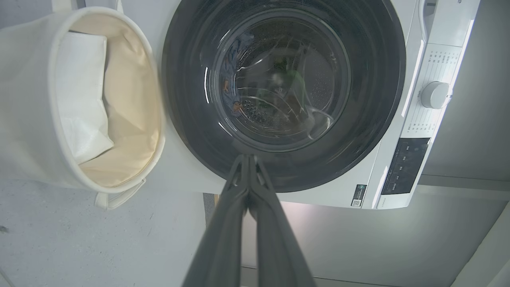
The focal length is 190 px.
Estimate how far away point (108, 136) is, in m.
0.470
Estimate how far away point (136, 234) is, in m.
0.696
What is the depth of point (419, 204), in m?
1.337
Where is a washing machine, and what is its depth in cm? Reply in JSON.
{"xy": [308, 83], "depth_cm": 43.8}
